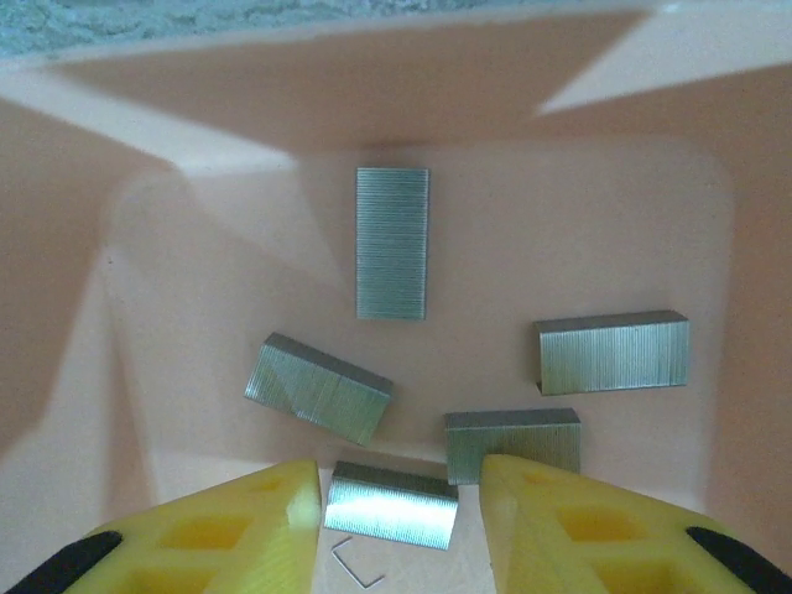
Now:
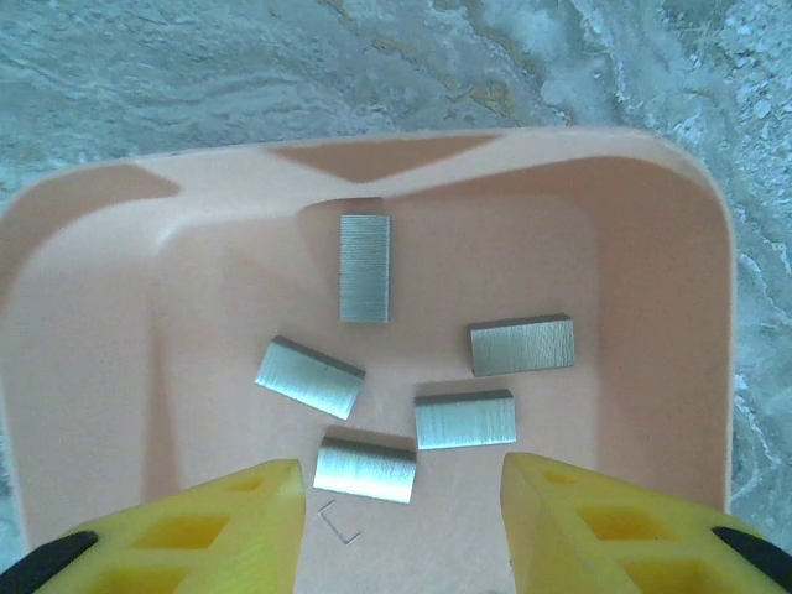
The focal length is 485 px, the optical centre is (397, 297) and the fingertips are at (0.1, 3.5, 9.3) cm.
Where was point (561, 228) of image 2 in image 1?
[680, 185]
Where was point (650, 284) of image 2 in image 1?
out of view
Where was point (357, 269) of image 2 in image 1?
[381, 246]
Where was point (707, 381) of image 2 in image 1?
out of view
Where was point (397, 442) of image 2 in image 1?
[431, 470]
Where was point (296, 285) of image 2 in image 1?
[298, 269]
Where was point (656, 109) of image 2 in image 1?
out of view
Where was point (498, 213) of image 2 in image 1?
[586, 164]
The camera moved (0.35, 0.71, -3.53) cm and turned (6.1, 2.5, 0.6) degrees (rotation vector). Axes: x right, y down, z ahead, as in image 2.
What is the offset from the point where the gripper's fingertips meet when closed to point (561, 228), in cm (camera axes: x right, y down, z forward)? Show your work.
In image 1: (680, 185)
Lens distortion: small
With the camera's turn undone = (680, 185) rotated by (-6.1, -2.5, -0.6) degrees = (647, 238)
Disparity in x = 647 - 561 = 86 px
Pixels from centre = 647 - 397 = 250 px
Depth = (focal length * move right - pixels from centre * move ahead) / disparity = (485 * 0.35 - 250 * (-3.53)) / 86 = (169.75 - (-882.5)) / 86 = 1052.25 / 86 = 12.2 cm
Right of the camera = (x - centre x) * depth / focal length = (561 - 397) * 12.2 / 485 = 4.1 cm
Down from the camera = (y - centre y) * depth / focal length = (228 - 297) * 12.2 / 485 = -1.7 cm
Offset = (right, down, depth) - fingertips = (4.1, -1.7, 12.2) - (0.1, 3.5, 9.3) = (4.0, -5.2, 2.9) cm
Would the fingertips close on that exact spot? no
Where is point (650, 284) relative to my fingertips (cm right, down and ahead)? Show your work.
In image 1: out of view, so can't triangulate
Depth: about 10.1 cm
Right of the camera = (x - centre x) * depth / focal length = (650 - 397) * 10.1 / 485 = 5.3 cm
Down from the camera = (y - centre y) * depth / focal length = (284 - 297) * 10.1 / 485 = -0.3 cm
Offset = (right, down, depth) - fingertips = (5.3, -0.3, 10.1) - (0.1, 3.5, 9.3) = (5.2, -3.8, 0.8) cm
Would the fingertips close on that exact spot? no
